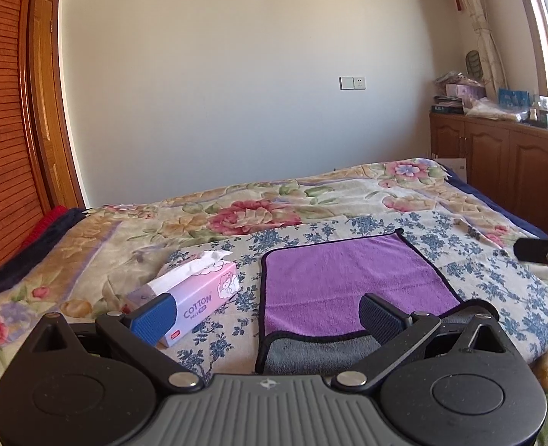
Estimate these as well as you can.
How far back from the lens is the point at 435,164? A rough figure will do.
40 inches.
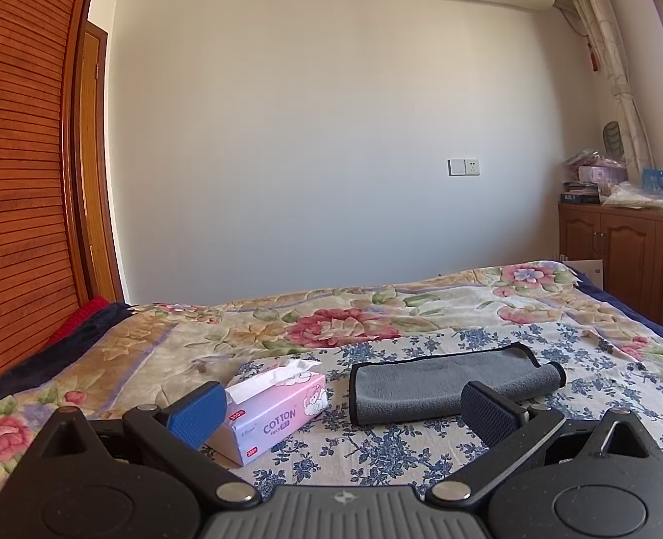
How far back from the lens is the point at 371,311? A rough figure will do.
37 inches.
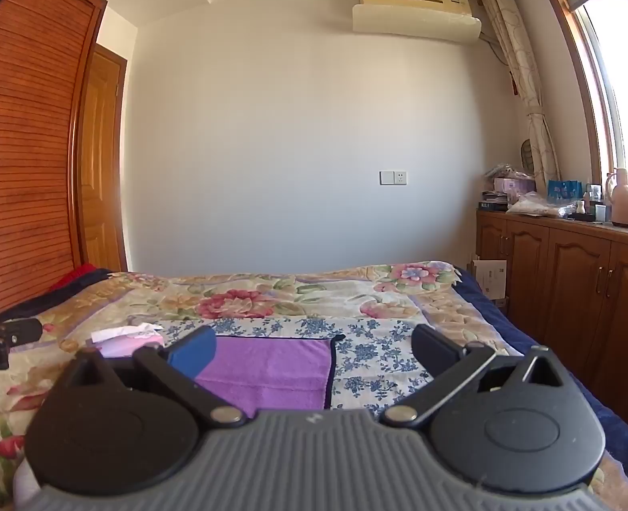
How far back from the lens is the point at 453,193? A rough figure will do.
69 inches.
